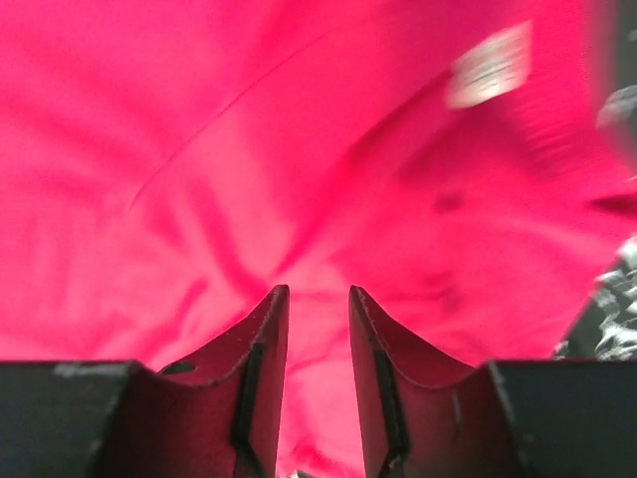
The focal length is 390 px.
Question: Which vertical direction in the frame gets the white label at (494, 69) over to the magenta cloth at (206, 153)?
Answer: down

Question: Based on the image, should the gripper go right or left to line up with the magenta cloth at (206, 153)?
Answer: left

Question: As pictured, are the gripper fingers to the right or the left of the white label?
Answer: left

